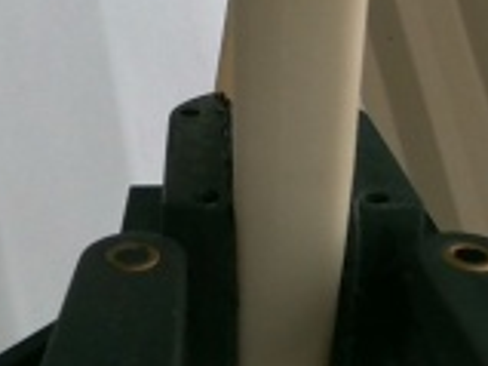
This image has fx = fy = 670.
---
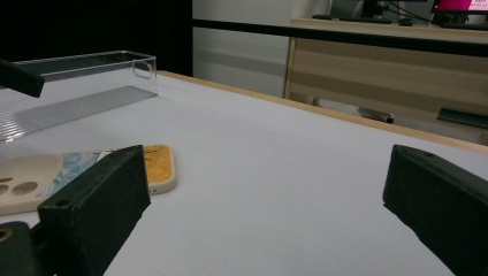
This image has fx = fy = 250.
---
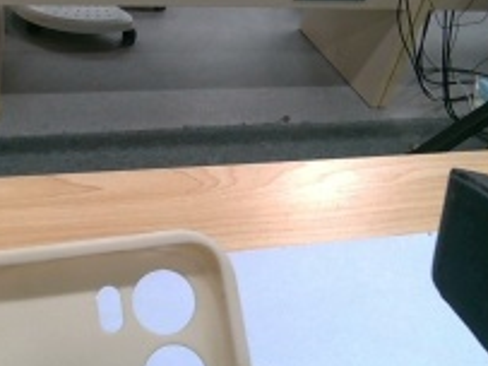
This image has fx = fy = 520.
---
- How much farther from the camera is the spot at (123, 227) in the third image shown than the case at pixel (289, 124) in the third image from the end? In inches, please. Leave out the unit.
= 9.8
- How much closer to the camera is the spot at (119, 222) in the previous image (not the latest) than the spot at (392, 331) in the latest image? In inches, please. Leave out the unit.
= 8.0
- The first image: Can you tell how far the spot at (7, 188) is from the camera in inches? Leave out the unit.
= 7.4
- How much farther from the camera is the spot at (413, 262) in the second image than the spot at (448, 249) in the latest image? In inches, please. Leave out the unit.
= 3.3
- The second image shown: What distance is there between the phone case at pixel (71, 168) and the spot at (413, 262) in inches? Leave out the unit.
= 12.1
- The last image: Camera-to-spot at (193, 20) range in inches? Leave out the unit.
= 80.3
